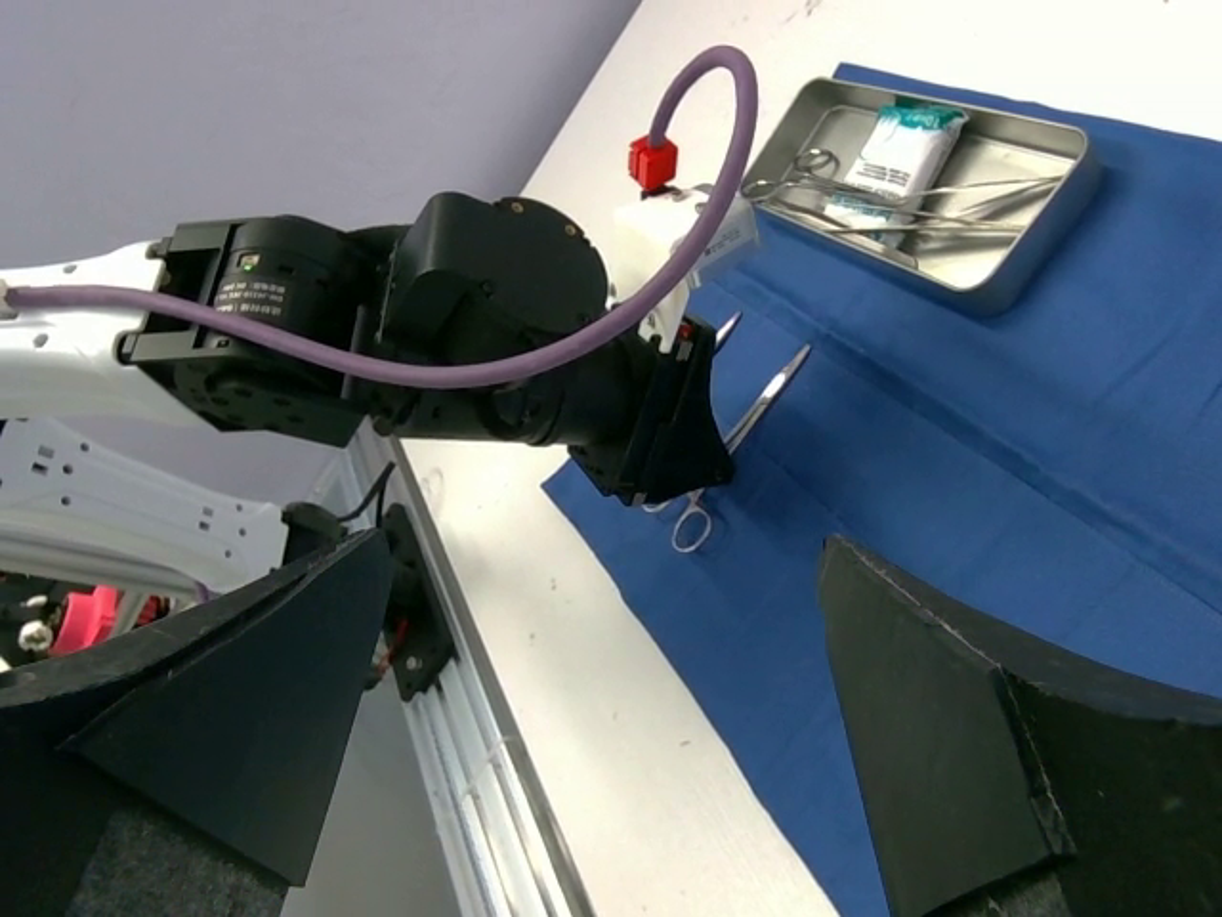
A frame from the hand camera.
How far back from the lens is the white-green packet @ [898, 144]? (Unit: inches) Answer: 16.2in
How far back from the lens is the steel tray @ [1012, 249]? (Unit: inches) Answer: 13.5in
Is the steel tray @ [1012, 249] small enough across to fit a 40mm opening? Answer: No
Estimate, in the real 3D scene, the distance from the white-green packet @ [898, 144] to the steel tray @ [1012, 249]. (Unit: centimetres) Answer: 10.6cm
